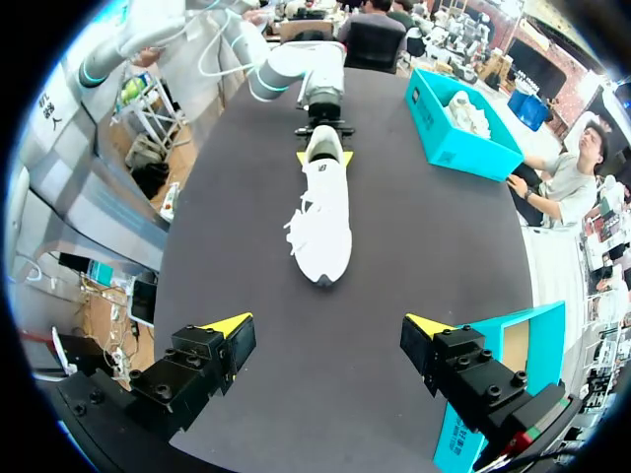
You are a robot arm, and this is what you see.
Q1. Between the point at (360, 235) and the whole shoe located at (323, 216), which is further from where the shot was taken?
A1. point at (360, 235)

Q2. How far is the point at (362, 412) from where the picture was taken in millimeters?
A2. 287

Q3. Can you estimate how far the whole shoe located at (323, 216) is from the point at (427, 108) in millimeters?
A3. 457

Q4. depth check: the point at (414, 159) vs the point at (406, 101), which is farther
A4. point at (406, 101)

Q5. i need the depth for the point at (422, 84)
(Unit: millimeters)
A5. 445

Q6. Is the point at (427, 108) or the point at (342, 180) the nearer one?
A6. point at (342, 180)

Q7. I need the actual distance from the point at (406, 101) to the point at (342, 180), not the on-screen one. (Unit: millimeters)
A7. 525

